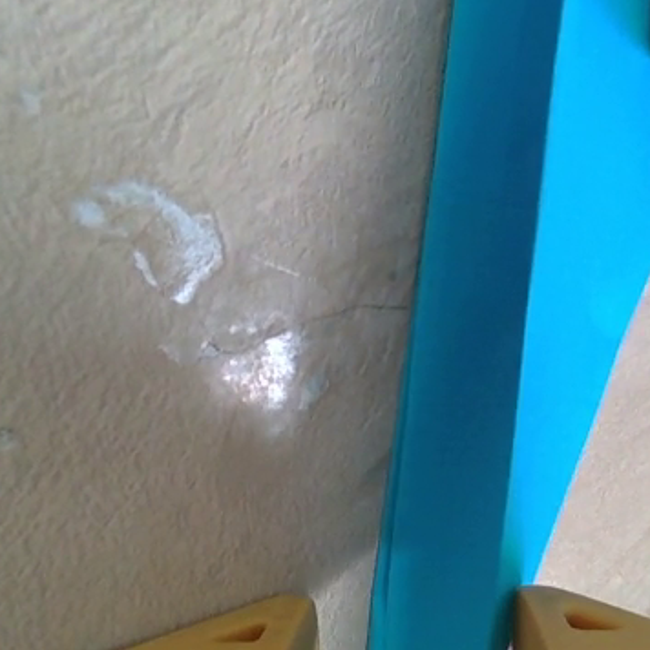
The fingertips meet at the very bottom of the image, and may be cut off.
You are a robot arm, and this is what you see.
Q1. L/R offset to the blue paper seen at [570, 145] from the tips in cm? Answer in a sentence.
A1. The TCP must translate sideways to align with the blue paper seen at [570, 145], by 2 centimeters right.

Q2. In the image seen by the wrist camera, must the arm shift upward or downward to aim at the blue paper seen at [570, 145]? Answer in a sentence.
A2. For the jaws to point directly at the blue paper seen at [570, 145], the camera frame direction is up.

